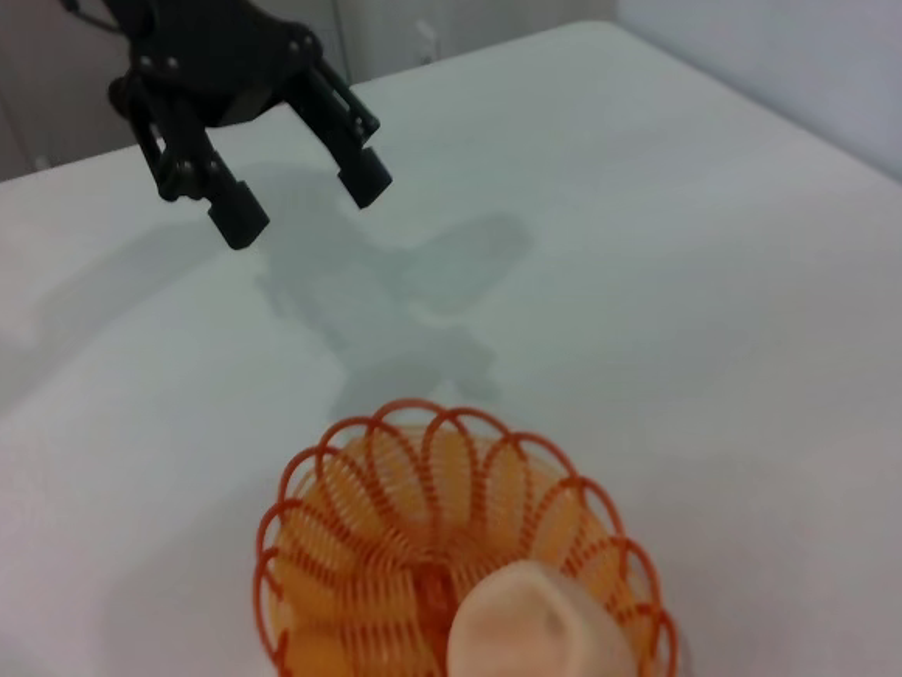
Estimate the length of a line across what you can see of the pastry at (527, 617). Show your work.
Actual span ≈ 5.0 cm
Edges: (455, 617), (612, 617)
Span in the image = 612 - 455 = 157 px
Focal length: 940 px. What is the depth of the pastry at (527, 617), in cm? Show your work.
Distance from the camera = focal length * actual span / span in the image = 940 * 5.0 / 157 = 29.9 cm
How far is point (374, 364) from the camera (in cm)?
50.4
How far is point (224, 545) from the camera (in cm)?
41.6
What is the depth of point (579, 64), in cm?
78.3
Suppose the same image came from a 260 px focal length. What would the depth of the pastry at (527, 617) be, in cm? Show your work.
Distance from the camera = focal length * actual span / span in the image = 260 * 5.0 / 157 = 8.3 cm
